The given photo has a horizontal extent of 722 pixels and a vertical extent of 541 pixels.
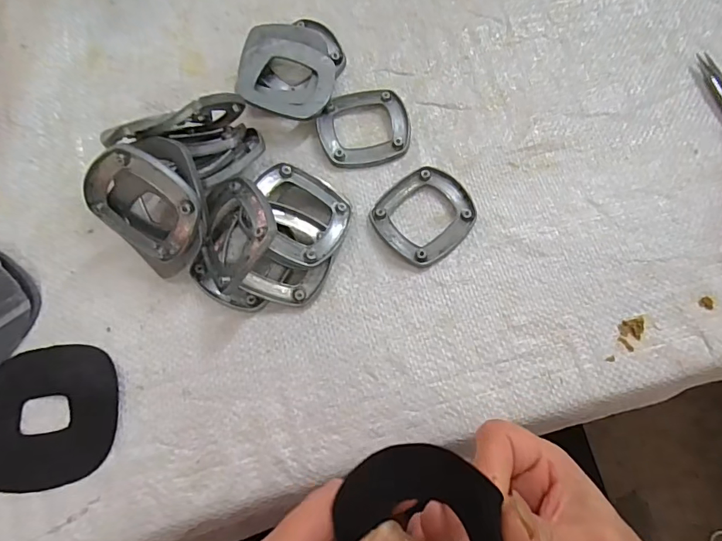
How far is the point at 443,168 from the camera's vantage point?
0.306m

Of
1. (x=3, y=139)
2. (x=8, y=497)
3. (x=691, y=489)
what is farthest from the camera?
(x=691, y=489)

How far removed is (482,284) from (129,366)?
0.217 metres

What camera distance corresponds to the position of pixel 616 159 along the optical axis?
0.987 feet

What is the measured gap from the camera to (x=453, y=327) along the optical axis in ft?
0.902

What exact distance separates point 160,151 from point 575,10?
1.033 feet

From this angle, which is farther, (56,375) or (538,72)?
(538,72)

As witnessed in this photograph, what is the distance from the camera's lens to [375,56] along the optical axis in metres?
0.337

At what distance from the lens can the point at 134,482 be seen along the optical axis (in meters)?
0.257

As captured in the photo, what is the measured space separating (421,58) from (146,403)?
0.961ft

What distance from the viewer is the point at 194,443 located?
26.2cm

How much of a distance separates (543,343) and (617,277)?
0.066m

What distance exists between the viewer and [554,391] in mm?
261

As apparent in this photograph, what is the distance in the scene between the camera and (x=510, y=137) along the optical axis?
1.014ft

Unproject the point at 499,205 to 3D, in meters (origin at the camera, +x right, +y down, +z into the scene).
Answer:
(0.091, -0.043, 0.296)

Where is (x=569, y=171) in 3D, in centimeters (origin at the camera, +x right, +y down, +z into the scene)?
(14.2, -6.7, 30.1)

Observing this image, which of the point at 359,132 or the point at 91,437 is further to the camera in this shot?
the point at 359,132

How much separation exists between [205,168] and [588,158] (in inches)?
9.70

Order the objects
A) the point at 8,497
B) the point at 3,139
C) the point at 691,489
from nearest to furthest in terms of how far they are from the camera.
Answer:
1. the point at 8,497
2. the point at 3,139
3. the point at 691,489

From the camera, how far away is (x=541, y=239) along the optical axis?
0.288 m

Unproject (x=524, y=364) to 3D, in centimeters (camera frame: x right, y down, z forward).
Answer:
(9.7, 5.6, 26.6)

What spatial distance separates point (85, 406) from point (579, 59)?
0.397 meters

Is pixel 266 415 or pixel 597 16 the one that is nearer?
pixel 266 415
